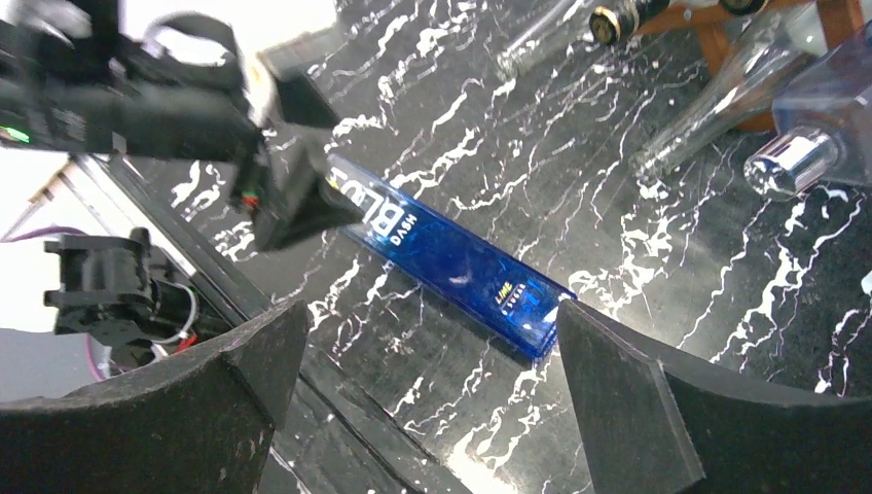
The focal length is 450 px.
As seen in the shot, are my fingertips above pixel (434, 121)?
no

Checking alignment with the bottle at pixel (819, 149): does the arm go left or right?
right

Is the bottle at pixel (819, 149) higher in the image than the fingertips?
yes

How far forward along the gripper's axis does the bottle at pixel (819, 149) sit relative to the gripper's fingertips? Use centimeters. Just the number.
12.4

